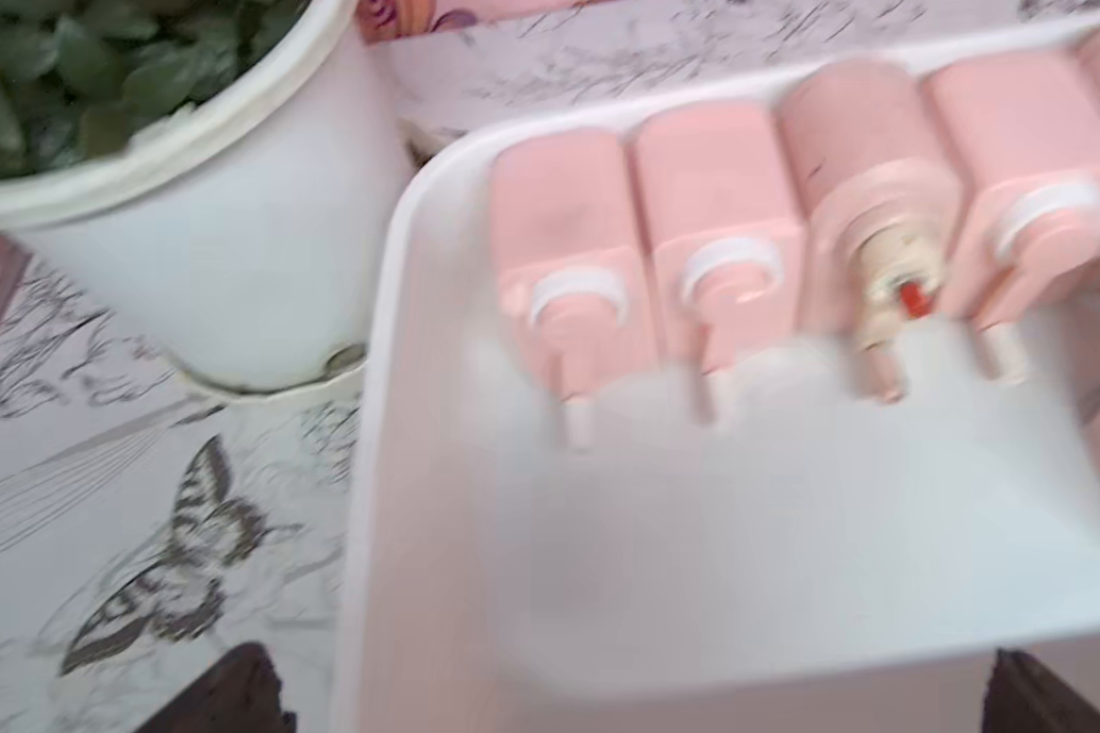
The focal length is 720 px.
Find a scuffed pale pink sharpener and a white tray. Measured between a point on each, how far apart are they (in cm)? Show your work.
Scuffed pale pink sharpener: pixel (564, 222), depth: about 25.0 cm
White tray: pixel (670, 638), depth: about 24.2 cm
Gap in the image plane: about 13.7 cm
Depth gap = 25.0 - 24.2 = 0.8 cm
Total distance = sqrt(gap in the image plane^2 + depth gap^2) = sqrt(13.7^2 + 0.8^2) = 13.7 cm
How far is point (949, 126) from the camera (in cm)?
25.2
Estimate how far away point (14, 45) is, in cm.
19.6
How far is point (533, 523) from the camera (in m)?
0.270
